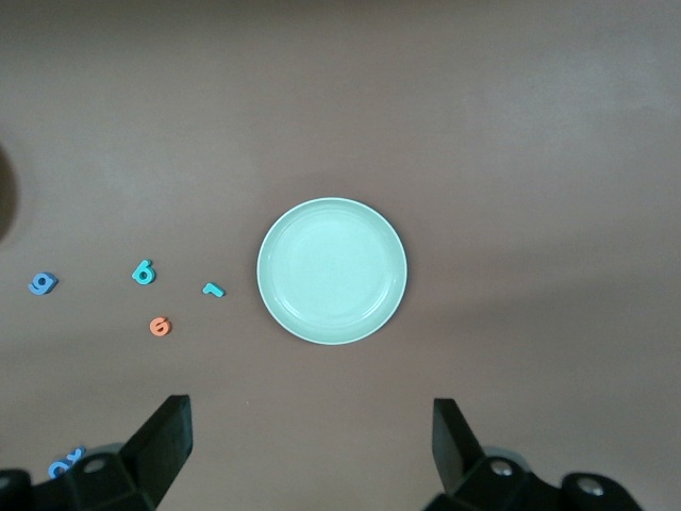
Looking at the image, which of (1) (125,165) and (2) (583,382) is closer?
(1) (125,165)

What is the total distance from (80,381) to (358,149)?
51.9 cm

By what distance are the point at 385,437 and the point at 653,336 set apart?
41.6 centimetres

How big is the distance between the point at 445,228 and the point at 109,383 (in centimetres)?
53.1

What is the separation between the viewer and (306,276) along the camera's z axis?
0.570 m

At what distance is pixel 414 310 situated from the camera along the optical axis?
0.582 metres

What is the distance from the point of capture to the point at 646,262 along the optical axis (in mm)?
576

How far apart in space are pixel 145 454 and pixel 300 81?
1.679ft

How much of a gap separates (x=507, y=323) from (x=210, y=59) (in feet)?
1.777

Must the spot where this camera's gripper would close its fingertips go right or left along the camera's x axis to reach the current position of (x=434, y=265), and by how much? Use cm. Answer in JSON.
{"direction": "right", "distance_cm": 13.8}

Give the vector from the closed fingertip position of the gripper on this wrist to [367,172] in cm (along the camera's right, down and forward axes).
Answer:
(4.4, -17.3, 39.2)

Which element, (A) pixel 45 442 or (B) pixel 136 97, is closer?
(B) pixel 136 97

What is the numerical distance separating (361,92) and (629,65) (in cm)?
35.7

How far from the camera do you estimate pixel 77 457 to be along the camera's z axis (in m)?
0.606

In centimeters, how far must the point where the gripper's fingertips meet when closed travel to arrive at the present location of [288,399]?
46.5

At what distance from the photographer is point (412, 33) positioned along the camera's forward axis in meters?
0.532

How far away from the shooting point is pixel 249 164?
21.76 inches

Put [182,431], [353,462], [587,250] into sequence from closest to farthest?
[182,431]
[587,250]
[353,462]

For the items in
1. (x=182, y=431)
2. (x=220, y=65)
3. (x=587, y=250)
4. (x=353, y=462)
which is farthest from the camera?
(x=353, y=462)

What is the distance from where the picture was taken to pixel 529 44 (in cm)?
53.5

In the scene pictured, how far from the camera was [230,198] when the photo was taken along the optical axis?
21.99 inches

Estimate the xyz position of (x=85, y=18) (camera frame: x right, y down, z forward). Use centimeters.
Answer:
(-33.2, -30.8, 52.6)

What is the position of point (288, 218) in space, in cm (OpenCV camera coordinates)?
(-7.2, -5.1, 54.5)

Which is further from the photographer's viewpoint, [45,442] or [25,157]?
[45,442]

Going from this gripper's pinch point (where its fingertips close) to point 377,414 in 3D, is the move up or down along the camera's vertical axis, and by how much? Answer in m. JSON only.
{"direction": "down", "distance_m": 0.171}

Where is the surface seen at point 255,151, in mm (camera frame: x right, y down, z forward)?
(-117, -141, 551)

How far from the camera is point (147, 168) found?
0.552 metres
